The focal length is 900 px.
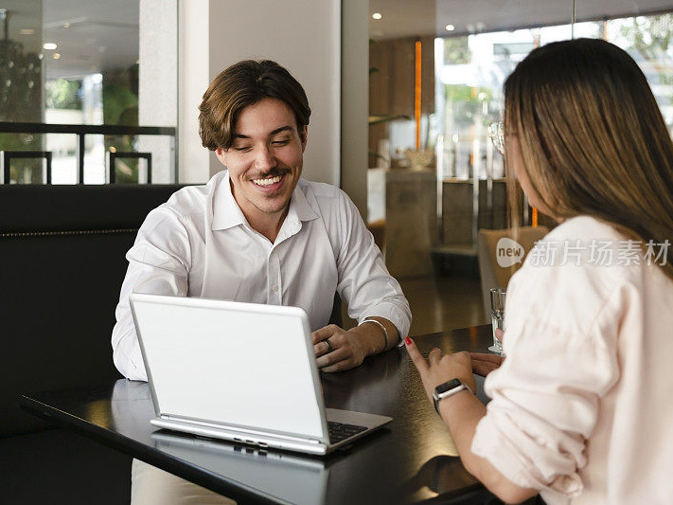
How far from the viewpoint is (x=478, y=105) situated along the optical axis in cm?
351

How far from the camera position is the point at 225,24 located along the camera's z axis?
10.4 feet

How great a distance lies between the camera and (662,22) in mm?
3178

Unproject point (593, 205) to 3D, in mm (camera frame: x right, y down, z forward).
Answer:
(295, -54, 1036)

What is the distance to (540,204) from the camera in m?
1.11

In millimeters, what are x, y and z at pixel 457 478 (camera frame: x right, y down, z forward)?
(151, 282, 1124)

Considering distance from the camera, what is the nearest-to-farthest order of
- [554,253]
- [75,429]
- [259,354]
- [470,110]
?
[554,253]
[259,354]
[75,429]
[470,110]

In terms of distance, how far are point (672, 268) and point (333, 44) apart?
9.09ft

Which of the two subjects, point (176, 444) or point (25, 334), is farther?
point (25, 334)

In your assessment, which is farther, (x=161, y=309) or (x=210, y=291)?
(x=210, y=291)

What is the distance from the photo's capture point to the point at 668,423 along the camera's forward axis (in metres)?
1.00

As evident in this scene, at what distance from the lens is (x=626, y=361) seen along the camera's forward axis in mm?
982

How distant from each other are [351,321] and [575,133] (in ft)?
8.74

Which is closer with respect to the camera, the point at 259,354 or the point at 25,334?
the point at 259,354

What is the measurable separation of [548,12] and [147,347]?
2.49 meters

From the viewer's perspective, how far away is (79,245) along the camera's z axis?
2446 millimetres

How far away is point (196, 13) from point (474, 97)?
111 centimetres

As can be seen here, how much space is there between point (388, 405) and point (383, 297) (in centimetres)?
80

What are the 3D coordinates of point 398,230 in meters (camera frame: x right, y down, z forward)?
(0.26, -0.09, 3.73)

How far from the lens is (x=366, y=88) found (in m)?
3.67

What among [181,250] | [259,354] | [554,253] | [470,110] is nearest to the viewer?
[554,253]

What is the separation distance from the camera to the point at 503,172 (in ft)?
11.5

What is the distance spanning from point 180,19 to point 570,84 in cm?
240
